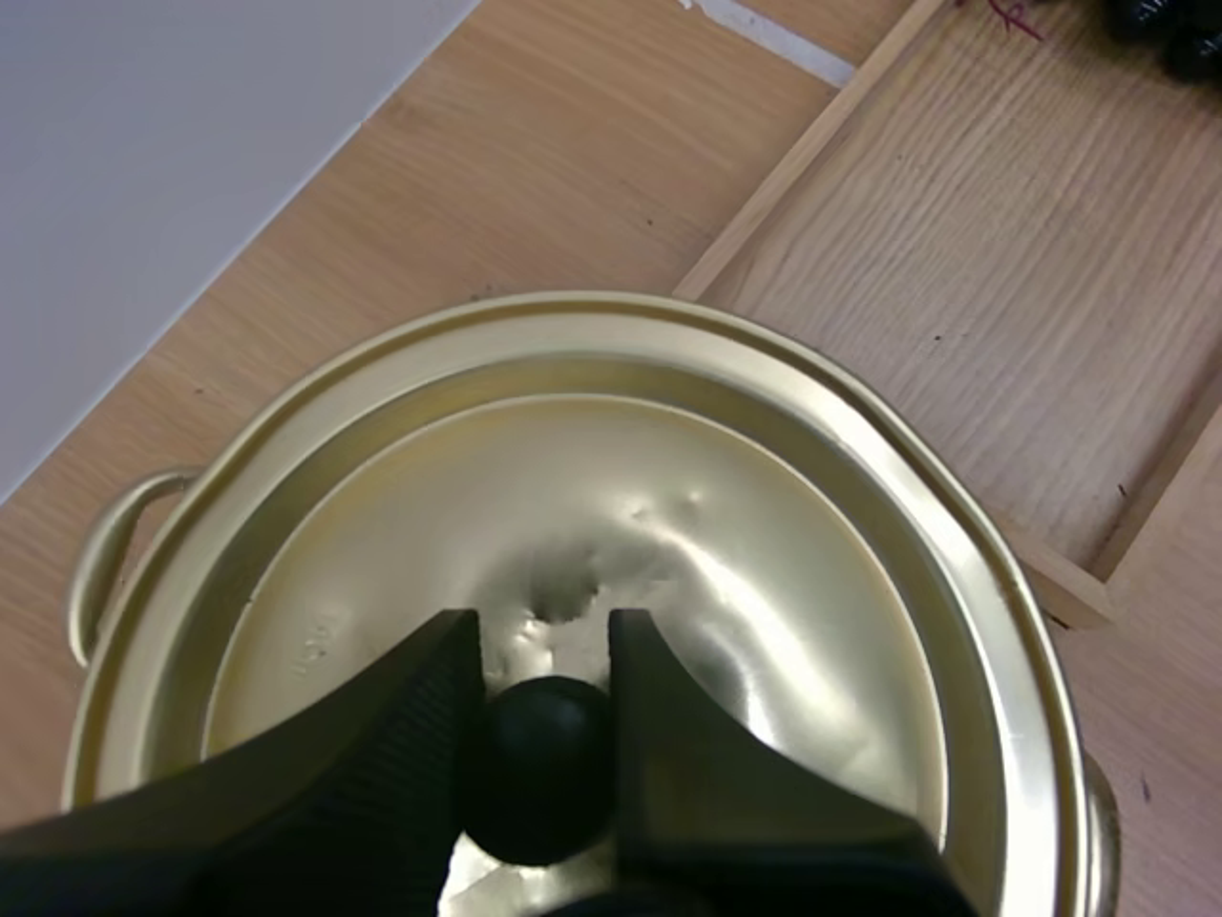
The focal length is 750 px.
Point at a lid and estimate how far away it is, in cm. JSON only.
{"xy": [545, 463], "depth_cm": 14.6}
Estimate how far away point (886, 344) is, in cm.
24.6
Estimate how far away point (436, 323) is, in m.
0.143
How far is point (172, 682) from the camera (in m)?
0.132
